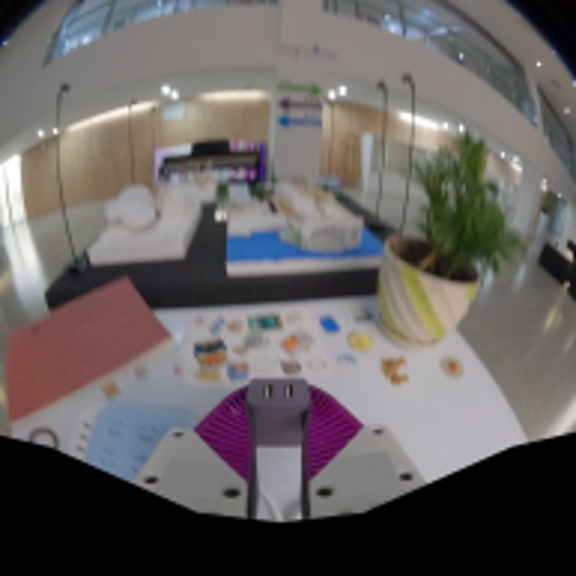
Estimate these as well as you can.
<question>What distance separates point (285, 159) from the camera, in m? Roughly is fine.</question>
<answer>Estimated at 3.06 m.</answer>
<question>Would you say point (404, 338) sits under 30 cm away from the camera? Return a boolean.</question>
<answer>false</answer>
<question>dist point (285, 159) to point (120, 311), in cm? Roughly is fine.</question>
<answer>Estimated: 314 cm.</answer>
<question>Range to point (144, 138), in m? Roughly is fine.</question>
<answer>Point (144, 138) sits about 4.03 m away.</answer>
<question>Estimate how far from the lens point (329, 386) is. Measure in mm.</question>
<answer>Around 347 mm.</answer>
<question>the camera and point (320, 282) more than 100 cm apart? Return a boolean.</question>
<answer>false</answer>
